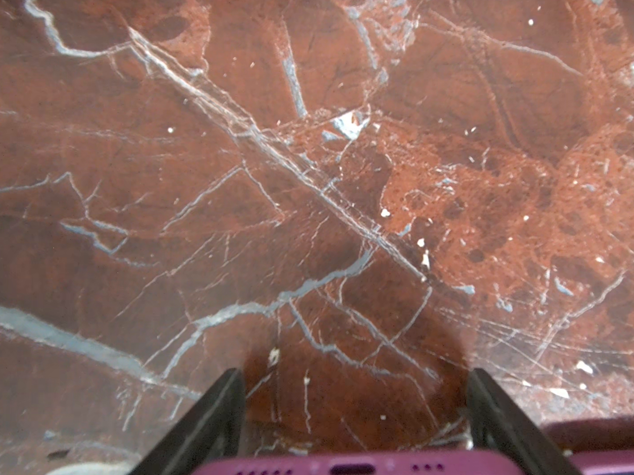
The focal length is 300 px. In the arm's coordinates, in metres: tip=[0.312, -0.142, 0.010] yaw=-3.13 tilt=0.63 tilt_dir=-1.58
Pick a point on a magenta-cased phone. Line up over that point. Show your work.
Magenta-cased phone: pixel (357, 466)
Spot straight below the gripper: (358, 385)
Error right in the picture ≈ -0.001 m
Error up in the picture ≈ 0.000 m
Picture right, in the arm's axes = (cos(yaw), sin(yaw)) = (cos(-3.13), sin(-3.13)) = (-1.000, -0.012)
Picture up, in the arm's axes = (-sin(yaw), cos(yaw)) = (0.012, -1.000)
Move = error right × picture right + error up × picture up = -0.001 × (-1.000, -0.012) + 0.000 × (0.012, -1.000) = (0.001, 0.000) m
Goal = tip + move = (0.312, -0.142) + (0.001, 0.000) = (0.313, -0.142) m
Distance to move = √(0.001² + 0.000²) = 0.001 m
Lined up before the move (within 0.02 m)? 0.001 < 0.02, so yes
